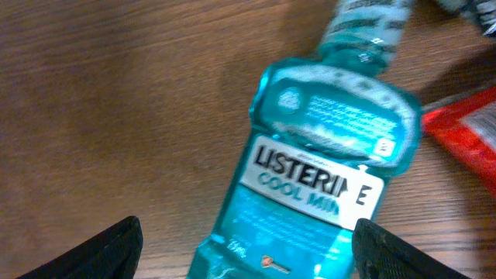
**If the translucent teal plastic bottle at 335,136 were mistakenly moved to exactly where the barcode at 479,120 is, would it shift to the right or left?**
right

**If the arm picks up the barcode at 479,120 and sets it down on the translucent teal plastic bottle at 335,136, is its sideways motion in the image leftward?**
yes

